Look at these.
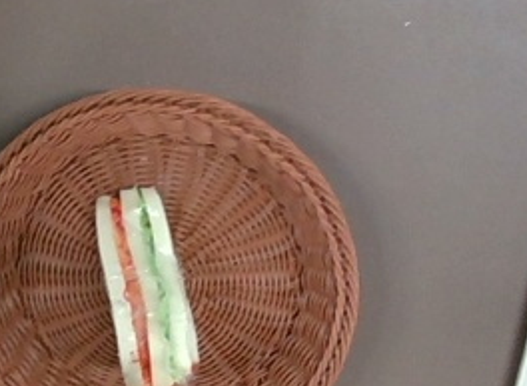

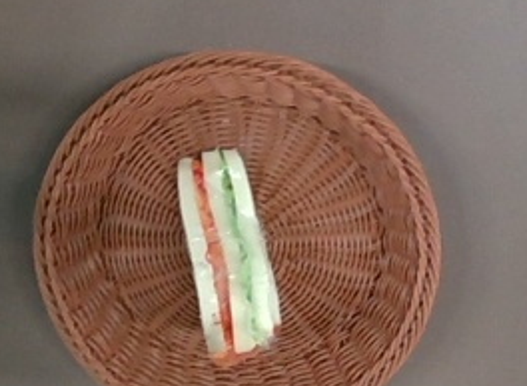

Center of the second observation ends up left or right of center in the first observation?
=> Left
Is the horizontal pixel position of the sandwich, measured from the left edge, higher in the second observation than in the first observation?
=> Yes
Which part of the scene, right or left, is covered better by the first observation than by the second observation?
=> Right
